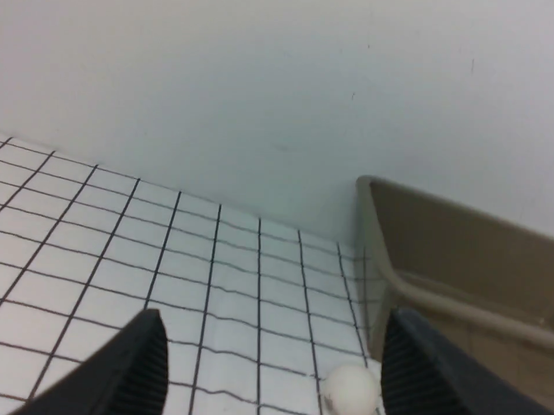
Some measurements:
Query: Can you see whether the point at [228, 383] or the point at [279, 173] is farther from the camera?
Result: point at [279, 173]
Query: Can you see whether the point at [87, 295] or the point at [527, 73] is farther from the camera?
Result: point at [527, 73]
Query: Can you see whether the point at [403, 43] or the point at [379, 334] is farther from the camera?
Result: point at [403, 43]
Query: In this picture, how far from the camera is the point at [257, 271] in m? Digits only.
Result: 0.513
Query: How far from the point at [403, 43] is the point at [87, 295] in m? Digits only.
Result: 0.378
